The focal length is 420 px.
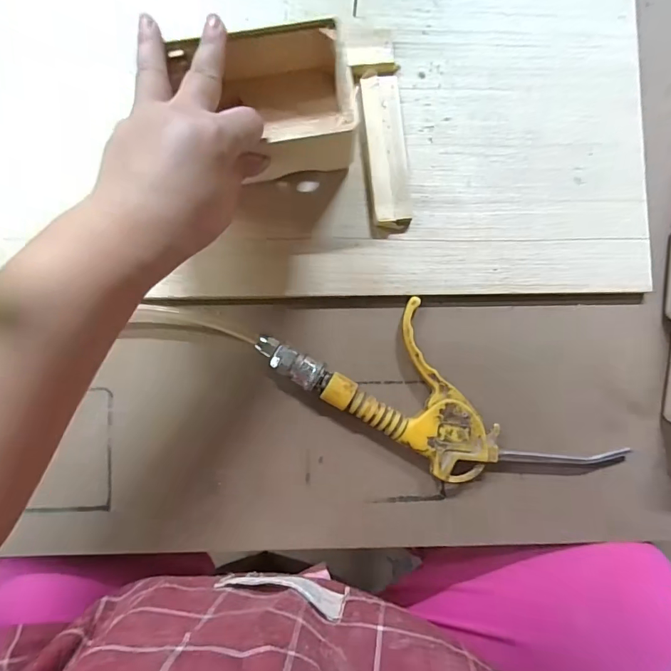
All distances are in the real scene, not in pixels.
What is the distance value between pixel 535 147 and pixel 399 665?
1.081 ft

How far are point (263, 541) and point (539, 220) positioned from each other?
0.302 m

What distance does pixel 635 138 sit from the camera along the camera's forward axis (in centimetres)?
31.0

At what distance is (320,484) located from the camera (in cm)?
30.1

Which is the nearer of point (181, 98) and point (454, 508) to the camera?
point (181, 98)

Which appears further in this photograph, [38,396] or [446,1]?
[446,1]

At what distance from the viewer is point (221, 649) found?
14.6 centimetres

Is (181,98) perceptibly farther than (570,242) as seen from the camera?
No

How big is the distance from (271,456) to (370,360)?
98 mm

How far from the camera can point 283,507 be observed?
299 millimetres

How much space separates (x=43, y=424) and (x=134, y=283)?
74 mm

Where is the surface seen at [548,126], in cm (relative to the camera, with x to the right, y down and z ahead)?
(15.6, -15.3, 31.1)

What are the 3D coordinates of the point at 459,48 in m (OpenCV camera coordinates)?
(0.092, -0.213, 0.315)

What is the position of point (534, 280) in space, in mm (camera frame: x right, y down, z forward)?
(143, -40, 305)

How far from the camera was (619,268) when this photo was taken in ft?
1.004

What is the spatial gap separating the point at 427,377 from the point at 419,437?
0.041 meters

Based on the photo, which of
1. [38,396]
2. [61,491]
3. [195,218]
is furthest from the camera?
[61,491]

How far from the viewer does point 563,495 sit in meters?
0.306

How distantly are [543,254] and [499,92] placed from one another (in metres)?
0.123

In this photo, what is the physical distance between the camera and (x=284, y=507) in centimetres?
29.9

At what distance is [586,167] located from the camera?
1.018 ft

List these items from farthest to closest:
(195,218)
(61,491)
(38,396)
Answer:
(61,491) → (195,218) → (38,396)

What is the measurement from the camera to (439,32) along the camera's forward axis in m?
0.314
